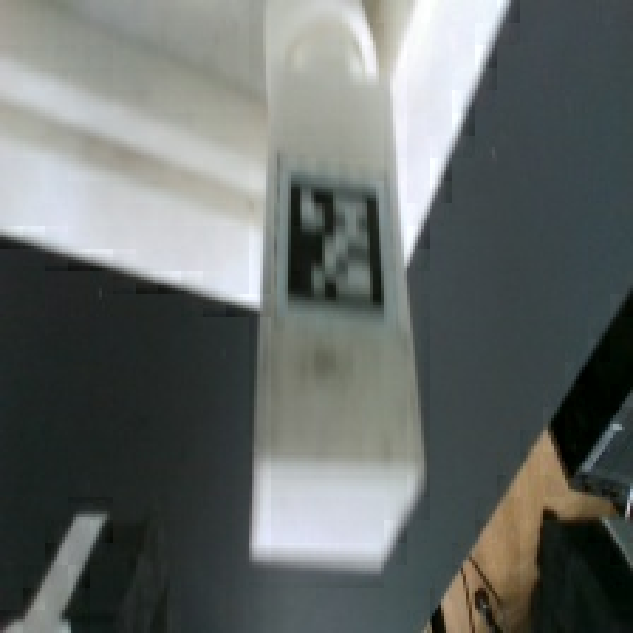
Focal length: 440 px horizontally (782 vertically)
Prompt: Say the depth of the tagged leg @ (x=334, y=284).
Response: Approximately 8.9 cm.

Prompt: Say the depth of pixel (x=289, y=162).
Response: Approximately 9.9 cm.

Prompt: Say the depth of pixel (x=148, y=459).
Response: Approximately 22.6 cm.

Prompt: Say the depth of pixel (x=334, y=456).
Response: Approximately 7.7 cm.

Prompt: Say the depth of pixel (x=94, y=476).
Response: Approximately 22.4 cm.

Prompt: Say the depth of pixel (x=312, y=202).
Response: Approximately 9.6 cm.

